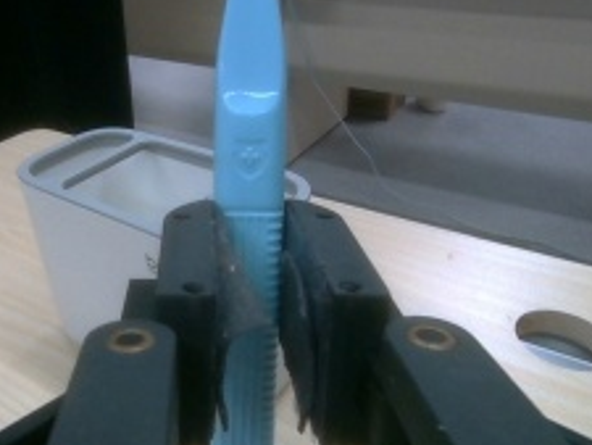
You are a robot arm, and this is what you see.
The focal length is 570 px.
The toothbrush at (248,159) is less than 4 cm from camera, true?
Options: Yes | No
No
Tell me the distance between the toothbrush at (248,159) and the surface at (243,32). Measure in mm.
21 mm
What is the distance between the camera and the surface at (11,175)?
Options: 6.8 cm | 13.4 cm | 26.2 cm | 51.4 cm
51.4 cm
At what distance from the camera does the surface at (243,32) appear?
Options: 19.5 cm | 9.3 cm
9.3 cm
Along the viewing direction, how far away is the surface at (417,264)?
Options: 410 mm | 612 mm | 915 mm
410 mm
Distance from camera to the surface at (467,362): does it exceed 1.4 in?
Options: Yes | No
Yes
